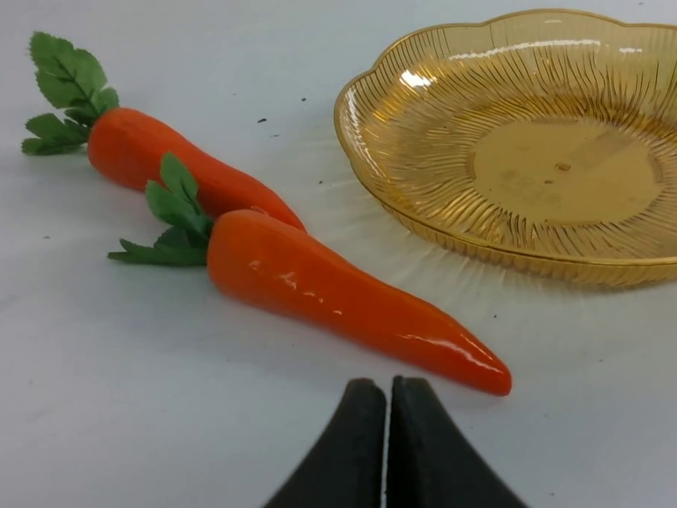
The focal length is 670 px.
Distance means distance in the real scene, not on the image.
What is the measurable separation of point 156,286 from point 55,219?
8.4 centimetres

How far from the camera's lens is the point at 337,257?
0.283 m

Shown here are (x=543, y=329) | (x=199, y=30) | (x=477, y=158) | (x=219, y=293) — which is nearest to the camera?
(x=543, y=329)

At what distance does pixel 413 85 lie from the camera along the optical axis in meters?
0.400

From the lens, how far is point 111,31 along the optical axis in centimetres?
54.1

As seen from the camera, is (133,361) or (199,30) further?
(199,30)

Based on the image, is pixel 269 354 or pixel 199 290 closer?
pixel 269 354

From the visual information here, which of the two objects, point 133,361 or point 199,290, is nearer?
point 133,361

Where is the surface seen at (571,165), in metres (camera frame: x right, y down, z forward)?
(0.131, -0.050, 0.370)

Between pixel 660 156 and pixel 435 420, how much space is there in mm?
329

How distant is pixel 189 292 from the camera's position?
12.48 inches

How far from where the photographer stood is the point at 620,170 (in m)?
0.363

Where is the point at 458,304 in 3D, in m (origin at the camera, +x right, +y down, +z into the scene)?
(0.054, 0.023, 0.299)

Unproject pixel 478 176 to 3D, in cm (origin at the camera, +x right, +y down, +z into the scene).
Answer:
(7.7, -4.3, 36.5)

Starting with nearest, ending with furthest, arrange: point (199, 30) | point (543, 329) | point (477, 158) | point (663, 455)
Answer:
point (663, 455) → point (543, 329) → point (477, 158) → point (199, 30)

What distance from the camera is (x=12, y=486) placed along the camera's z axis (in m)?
0.246

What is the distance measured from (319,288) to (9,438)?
0.429 feet

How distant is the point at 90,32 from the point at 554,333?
0.438 metres

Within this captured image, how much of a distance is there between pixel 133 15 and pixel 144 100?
0.491 feet

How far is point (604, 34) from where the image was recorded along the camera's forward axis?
1.328 ft

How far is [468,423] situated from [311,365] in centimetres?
6.9

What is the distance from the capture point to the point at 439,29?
41.1 centimetres

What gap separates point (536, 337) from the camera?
281 mm
